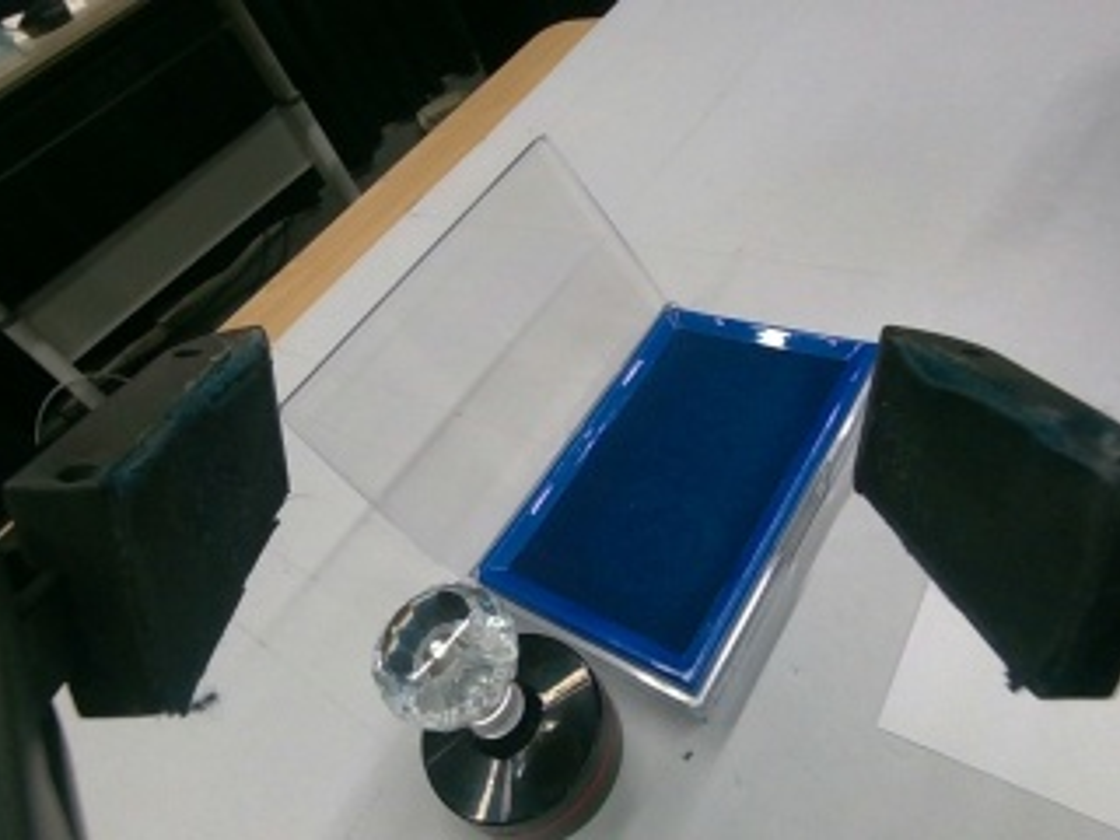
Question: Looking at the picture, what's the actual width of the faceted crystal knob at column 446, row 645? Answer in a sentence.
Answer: My estimate is 0.032 metres.

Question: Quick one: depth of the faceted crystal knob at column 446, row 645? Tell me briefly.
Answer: Roughly 0.168 metres from the viewpoint.

